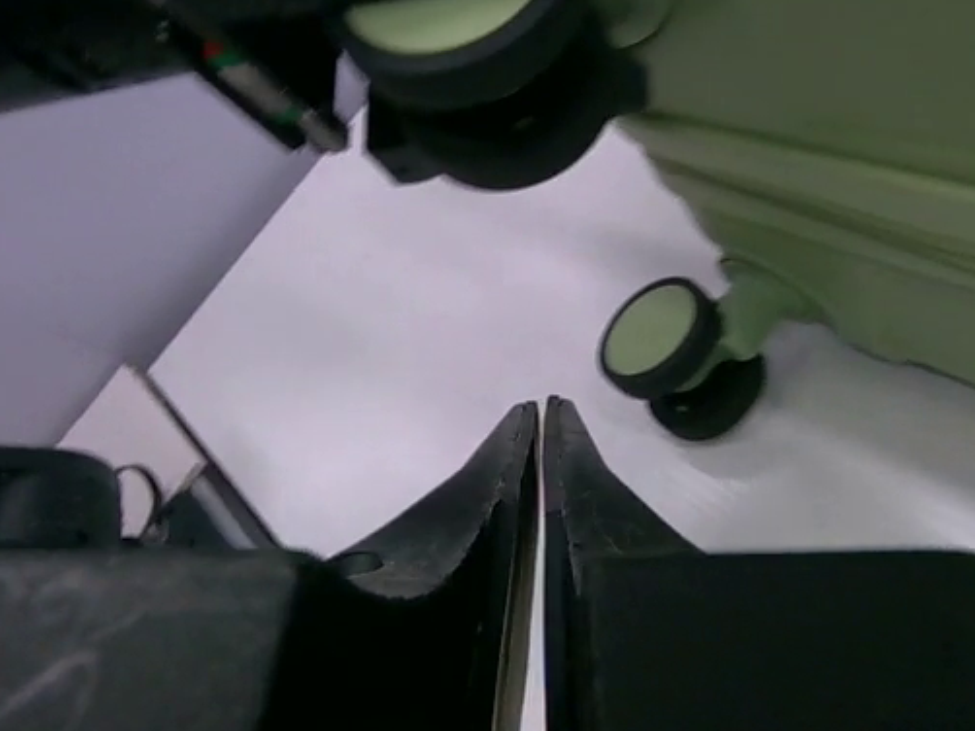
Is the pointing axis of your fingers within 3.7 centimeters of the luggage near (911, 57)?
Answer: no
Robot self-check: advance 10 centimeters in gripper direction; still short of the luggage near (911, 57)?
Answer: no
